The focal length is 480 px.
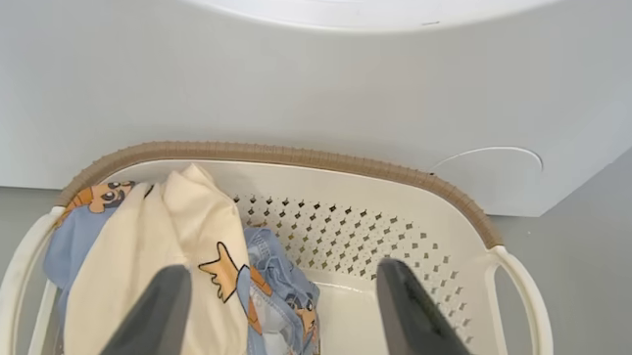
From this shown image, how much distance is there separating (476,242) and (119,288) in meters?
0.219

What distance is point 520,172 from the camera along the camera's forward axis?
15.87 inches

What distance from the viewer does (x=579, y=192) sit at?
0.528 m

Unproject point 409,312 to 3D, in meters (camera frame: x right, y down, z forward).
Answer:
(0.016, 0.024, 0.084)

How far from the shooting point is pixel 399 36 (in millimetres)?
264

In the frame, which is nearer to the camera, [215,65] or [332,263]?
[215,65]

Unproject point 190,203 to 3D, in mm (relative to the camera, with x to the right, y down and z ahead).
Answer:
(-69, 15, 263)

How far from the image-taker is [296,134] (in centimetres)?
33.3

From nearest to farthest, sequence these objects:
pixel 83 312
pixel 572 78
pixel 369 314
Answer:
1. pixel 83 312
2. pixel 572 78
3. pixel 369 314

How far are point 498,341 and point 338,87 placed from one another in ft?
0.598

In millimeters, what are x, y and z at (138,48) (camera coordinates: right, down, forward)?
(-94, -69, 255)

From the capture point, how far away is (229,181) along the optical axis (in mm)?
319

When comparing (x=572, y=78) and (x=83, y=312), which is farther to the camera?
(x=572, y=78)

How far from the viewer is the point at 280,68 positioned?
0.911ft

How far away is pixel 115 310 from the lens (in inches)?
8.97

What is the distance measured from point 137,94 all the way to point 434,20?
0.574ft

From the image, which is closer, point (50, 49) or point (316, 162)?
point (50, 49)

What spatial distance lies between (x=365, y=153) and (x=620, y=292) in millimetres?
308

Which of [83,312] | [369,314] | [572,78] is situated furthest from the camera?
[369,314]

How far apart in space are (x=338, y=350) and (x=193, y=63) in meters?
0.246

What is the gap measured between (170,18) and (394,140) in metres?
0.177

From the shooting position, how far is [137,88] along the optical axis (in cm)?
28.2

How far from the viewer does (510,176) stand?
40.8 cm
